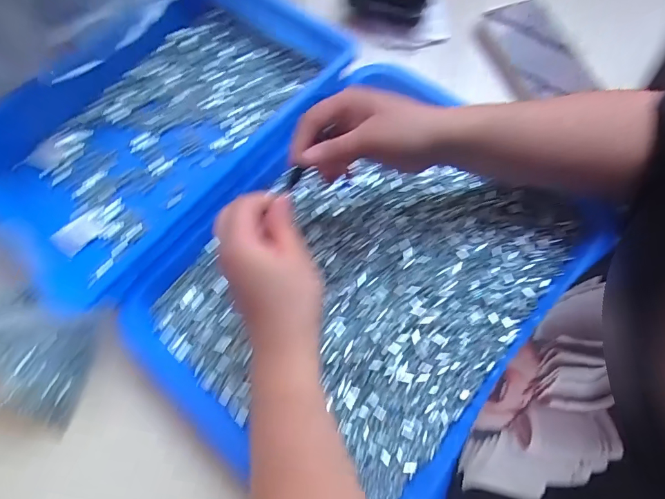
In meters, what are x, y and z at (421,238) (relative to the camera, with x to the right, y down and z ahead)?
(0.082, -0.011, 0.361)

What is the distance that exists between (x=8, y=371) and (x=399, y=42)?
53.2 cm

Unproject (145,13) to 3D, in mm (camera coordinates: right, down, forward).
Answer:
(-212, -268, 416)

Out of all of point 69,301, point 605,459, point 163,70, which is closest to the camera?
point 605,459

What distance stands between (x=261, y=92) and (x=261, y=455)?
363 mm

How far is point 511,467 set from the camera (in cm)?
23.0

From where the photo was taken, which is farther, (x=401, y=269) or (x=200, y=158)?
(x=200, y=158)

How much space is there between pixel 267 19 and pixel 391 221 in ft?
0.92

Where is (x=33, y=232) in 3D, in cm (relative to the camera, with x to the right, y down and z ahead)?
(-30.0, -1.7, 37.5)

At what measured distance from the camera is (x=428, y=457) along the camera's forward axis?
307 millimetres

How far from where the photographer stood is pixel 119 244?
37.9 cm

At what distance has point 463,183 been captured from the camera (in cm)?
38.5

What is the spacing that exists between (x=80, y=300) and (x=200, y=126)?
218 mm

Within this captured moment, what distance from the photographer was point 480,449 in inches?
9.86

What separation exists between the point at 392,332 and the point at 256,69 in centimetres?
33.9

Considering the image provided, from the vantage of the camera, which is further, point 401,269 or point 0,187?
point 0,187

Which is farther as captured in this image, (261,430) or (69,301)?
(69,301)

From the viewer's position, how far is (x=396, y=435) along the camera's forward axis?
0.32m

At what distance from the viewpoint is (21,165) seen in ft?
1.31

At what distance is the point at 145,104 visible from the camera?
1.420 feet

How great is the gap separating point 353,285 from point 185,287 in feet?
0.52

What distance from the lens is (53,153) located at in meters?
0.41

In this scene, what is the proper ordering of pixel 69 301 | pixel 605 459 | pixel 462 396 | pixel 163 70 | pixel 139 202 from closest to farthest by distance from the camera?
pixel 605 459 < pixel 462 396 < pixel 69 301 < pixel 139 202 < pixel 163 70
